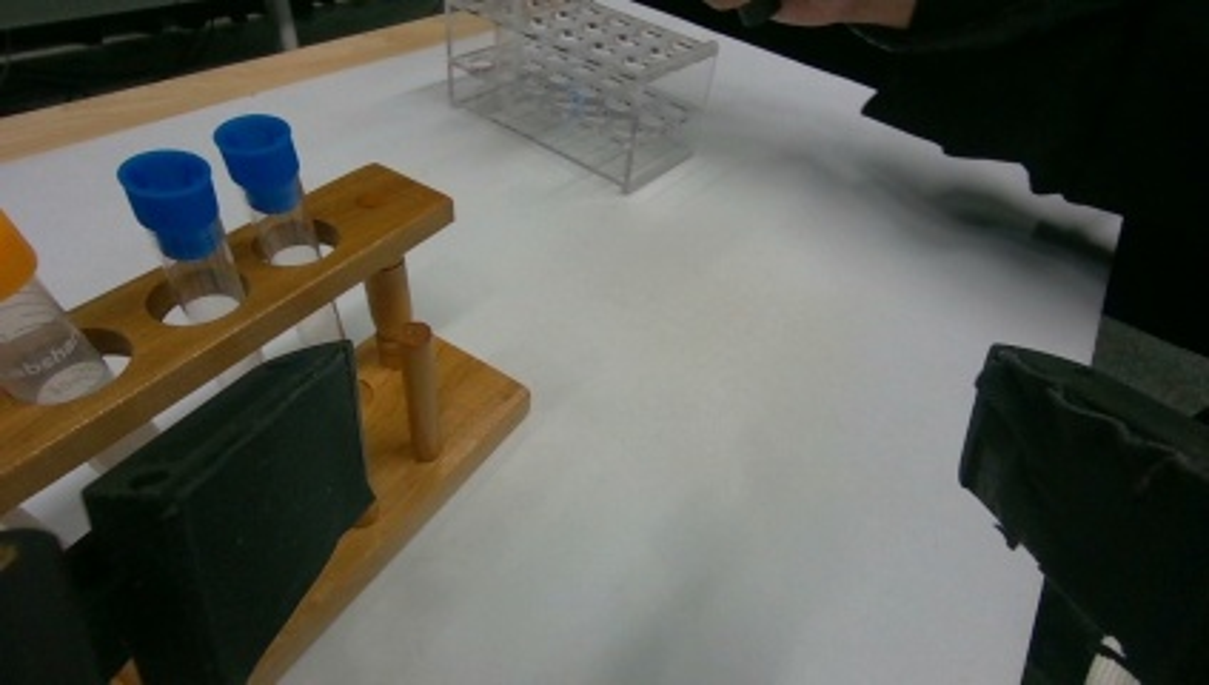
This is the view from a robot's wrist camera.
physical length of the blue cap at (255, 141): 2.3 centimetres
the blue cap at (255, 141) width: 1.5 centimetres
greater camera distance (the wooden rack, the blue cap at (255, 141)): The wooden rack
